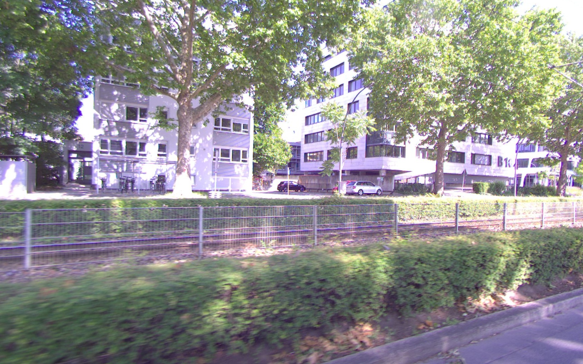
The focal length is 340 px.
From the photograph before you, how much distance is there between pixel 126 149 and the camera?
113 ft

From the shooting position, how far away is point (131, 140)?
34.1 m

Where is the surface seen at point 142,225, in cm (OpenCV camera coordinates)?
(-385, 107, 882)

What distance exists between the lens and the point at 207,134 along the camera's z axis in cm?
3277

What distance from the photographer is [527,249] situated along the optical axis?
4424 mm

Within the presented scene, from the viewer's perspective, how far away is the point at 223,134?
33517 millimetres

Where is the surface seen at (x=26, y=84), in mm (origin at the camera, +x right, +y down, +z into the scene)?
(-14680, -5215, 18993)

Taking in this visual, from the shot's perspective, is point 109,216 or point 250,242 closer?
point 250,242

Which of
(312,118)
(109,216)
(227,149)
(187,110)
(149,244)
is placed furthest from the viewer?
(312,118)

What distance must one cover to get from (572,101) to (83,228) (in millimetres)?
48191

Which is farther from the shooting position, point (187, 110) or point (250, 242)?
point (187, 110)

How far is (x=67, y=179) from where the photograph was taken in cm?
3201

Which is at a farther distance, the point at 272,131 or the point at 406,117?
the point at 272,131

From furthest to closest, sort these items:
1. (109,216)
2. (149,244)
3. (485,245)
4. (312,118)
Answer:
(312,118)
(109,216)
(149,244)
(485,245)

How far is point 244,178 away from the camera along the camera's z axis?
3485cm

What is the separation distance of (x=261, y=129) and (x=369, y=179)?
1687 centimetres

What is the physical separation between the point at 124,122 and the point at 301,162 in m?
38.3

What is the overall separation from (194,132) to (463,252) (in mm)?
30857

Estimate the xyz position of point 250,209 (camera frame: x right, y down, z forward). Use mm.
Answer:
(-1244, 789, 10195)

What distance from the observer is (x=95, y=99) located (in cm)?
2812

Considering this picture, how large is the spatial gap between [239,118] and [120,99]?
10.8m

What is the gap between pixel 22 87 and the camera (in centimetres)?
1879

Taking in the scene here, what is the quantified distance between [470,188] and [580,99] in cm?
1423
